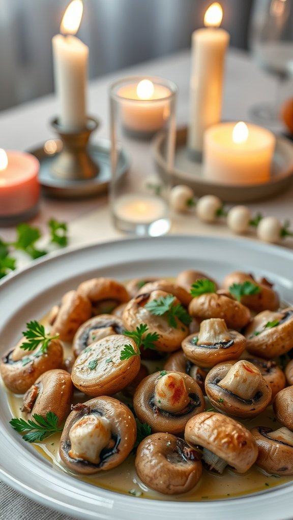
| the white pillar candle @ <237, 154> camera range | 686 millimetres. |
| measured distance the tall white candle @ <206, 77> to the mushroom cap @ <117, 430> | 377 millimetres. |
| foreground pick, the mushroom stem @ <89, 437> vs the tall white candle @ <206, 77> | The mushroom stem. |
